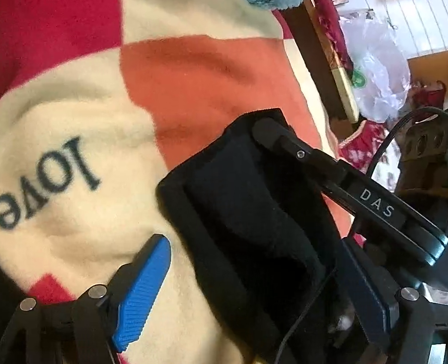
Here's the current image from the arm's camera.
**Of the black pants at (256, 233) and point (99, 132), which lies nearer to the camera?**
point (99, 132)

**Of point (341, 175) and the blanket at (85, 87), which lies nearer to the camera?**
the blanket at (85, 87)

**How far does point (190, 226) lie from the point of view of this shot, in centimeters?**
about 13.2 cm

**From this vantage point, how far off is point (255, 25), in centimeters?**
about 24.0 cm

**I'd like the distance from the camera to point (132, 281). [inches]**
about 3.5 in

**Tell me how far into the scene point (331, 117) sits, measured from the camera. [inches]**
about 27.7 in

